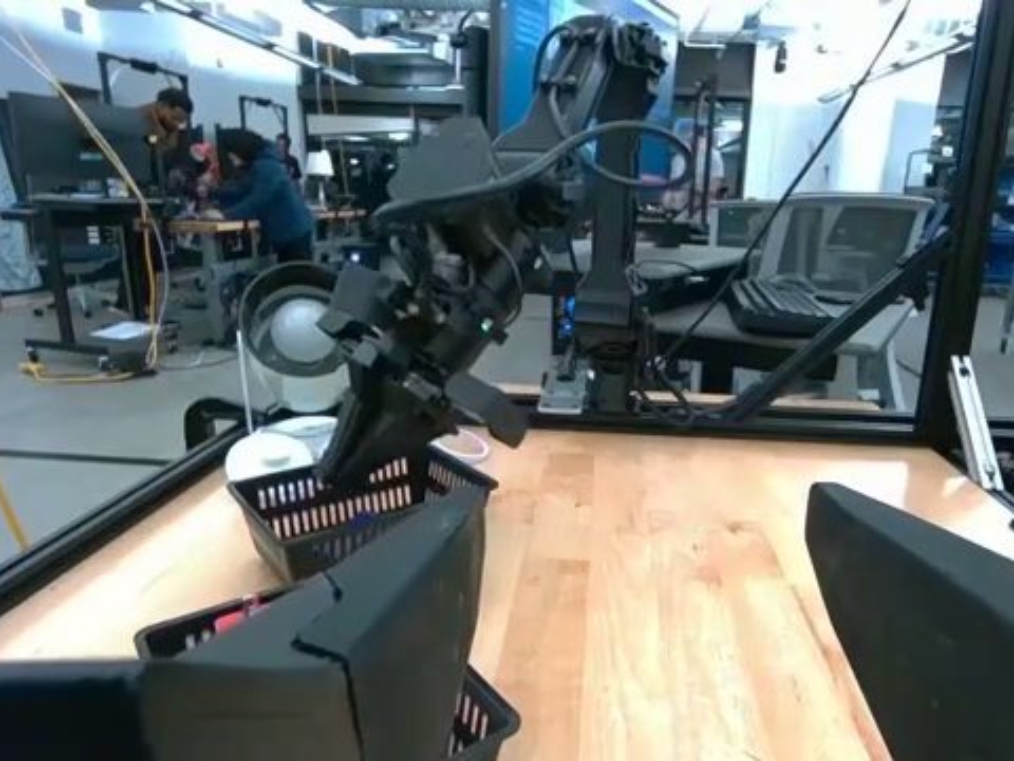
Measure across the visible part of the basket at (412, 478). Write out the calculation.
True size ≈ 16.2 cm
Opposite edges: (252, 534), (493, 481)
Size in the image = √((493 − 252)² + (534 − 481)²) = 247 px
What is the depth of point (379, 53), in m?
5.072
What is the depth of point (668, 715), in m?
0.349
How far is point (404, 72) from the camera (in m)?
5.091
